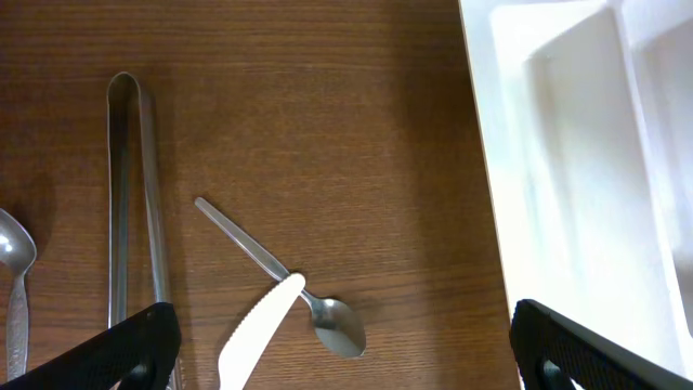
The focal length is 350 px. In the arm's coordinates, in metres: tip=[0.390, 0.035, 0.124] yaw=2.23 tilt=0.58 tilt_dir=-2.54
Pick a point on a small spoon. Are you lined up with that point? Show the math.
Small spoon: pixel (283, 273)
Where the gripper would land: (338, 272)
Offset right in the image ≈ -0.036 m
Offset up in the image ≈ 0.000 m
Image right, in the arm's axes = (cos(yaw), sin(yaw)) = (cos(2.23), sin(2.23)) = (-0.612, 0.790)
Image up, in the arm's axes = (-sin(yaw), cos(yaw)) = (-0.790, -0.612)
Move = offset right * image right + offset up * image up = -0.036 * (-0.612, 0.790) + 0.000 * (-0.790, -0.612) = (0.022, -0.028) m
Target = tip + move = (0.390, 0.035) + (0.022, -0.028) = (0.412, 0.007) m
Distance to move = sqrt(0.022^2 + (-0.028)^2) = 0.036 m
Lined up (within 0.02 m)? 0.036 >= 0.02, so no
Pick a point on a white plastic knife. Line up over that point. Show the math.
White plastic knife: pixel (257, 336)
Where the gripper would land: (338, 272)
Offset right in the image ≈ -0.051 m
Offset up in the image ≈ -0.039 m
Image right, in the arm's axes = (cos(yaw), sin(yaw)) = (cos(2.23), sin(2.23)) = (-0.612, 0.790)
Image up, in the arm's axes = (-sin(yaw), cos(yaw)) = (-0.790, -0.612)
Move = offset right * image right + offset up * image up = -0.051 * (-0.612, 0.790) + (-0.039) * (-0.790, -0.612) = (0.062, -0.016) m
Target = tip + move = (0.390, 0.035) + (0.062, -0.016) = (0.452, 0.019) m
Distance to move = sqrt(0.062^2 + (-0.016)^2) = 0.064 m
Lined up to begin with (within 0.02 m)? 0.064 >= 0.02, so no
